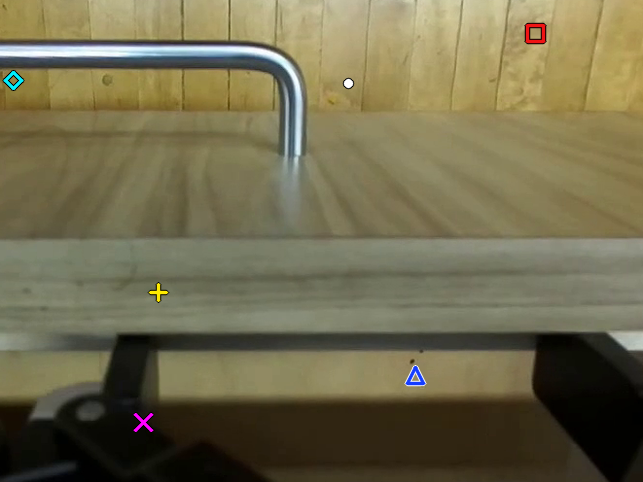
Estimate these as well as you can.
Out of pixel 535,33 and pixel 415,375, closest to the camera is pixel 415,375.
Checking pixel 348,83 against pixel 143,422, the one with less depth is pixel 143,422.
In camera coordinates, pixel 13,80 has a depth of 0.86 m.
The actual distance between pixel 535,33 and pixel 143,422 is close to 0.94 m.
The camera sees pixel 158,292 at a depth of 0.13 m.
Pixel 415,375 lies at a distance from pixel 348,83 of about 0.72 m.
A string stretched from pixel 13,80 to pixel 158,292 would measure 0.84 m.
